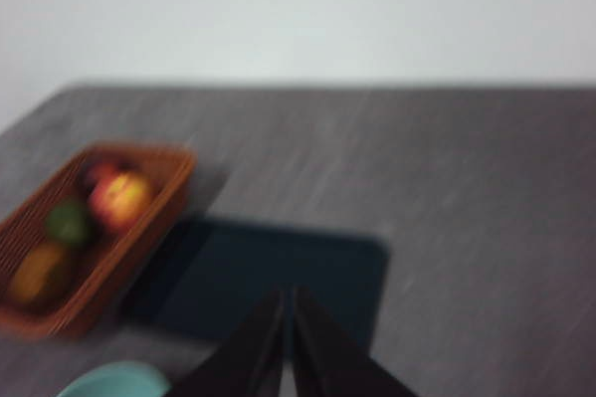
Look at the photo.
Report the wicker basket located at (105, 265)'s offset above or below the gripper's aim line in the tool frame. The gripper should go 16.2 centimeters down.
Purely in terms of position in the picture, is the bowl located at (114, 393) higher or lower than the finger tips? The bowl located at (114, 393) is lower in the picture.
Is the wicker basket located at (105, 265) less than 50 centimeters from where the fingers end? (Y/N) Y.
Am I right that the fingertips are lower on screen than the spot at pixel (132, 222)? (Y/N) Y.
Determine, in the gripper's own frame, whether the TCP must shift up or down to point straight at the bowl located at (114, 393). It's down.
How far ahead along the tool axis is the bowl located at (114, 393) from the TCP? The bowl located at (114, 393) is 18.9 centimeters ahead.
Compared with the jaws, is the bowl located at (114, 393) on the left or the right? Should be left.
